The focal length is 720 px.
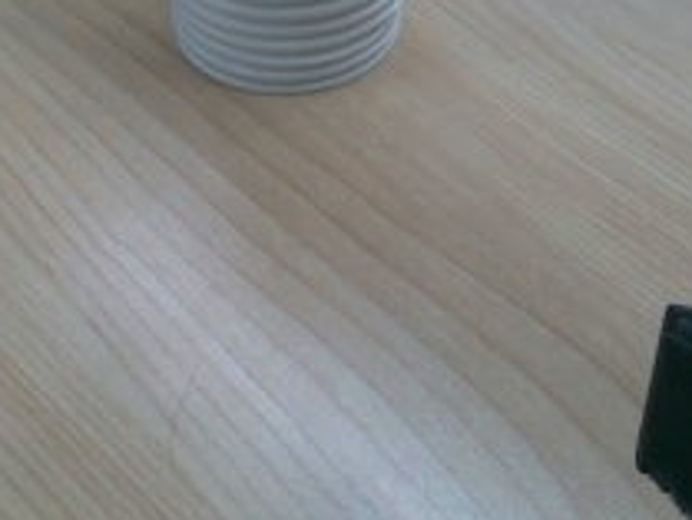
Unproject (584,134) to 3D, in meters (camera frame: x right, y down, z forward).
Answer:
(0.064, -0.035, 0.214)

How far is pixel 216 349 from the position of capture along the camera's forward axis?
165 mm

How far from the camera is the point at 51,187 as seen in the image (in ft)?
0.62

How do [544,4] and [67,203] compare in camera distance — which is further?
[544,4]

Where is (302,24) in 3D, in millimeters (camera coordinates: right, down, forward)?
(-12, -64, 197)

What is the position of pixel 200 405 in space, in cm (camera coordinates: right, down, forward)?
(-3.2, 3.2, 15.6)

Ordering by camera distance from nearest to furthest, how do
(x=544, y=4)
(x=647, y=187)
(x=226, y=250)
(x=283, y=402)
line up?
(x=283, y=402), (x=226, y=250), (x=647, y=187), (x=544, y=4)

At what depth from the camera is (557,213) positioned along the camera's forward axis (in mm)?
197

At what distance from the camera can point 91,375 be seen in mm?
158

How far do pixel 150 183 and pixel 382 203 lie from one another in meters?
0.06

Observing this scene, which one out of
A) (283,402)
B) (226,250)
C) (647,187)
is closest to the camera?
(283,402)

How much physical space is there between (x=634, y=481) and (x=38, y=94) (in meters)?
0.19

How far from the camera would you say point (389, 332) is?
0.563 ft

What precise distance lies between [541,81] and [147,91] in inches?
4.61

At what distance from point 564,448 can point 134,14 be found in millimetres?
184

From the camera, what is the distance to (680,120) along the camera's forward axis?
220mm

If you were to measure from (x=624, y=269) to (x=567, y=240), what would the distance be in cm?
1.5

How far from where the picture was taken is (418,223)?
7.53 inches

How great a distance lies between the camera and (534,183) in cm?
20.2

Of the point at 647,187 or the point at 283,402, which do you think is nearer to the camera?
the point at 283,402

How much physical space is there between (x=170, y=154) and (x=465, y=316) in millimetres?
91

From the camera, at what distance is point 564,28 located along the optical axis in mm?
242

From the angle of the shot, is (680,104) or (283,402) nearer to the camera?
(283,402)
